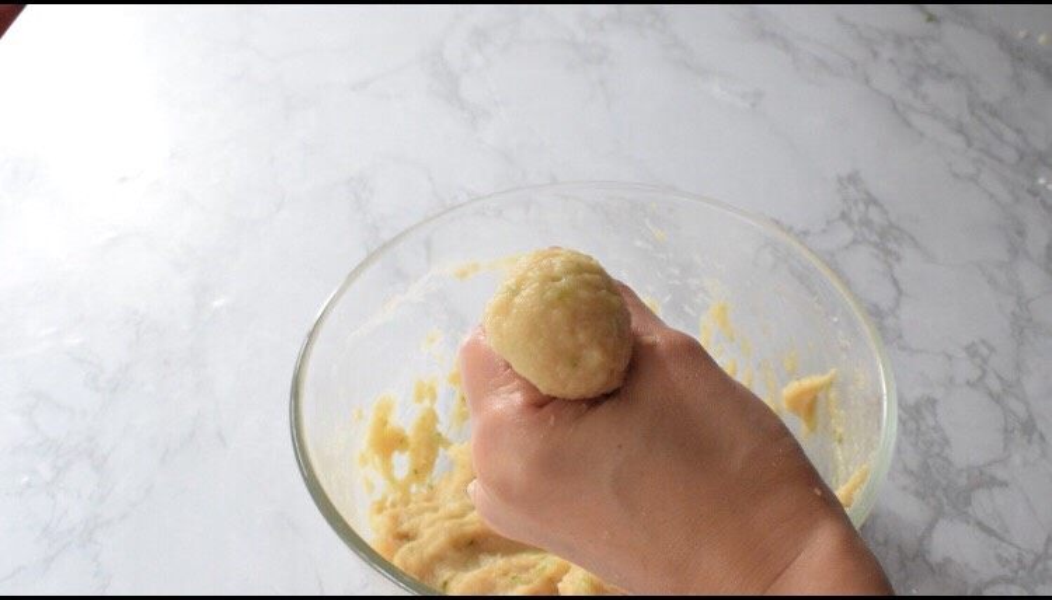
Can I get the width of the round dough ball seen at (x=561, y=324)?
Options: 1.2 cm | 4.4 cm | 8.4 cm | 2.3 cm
4.4 cm
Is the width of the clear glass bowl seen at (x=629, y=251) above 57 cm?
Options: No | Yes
No
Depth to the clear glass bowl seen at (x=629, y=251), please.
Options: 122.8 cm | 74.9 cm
74.9 cm
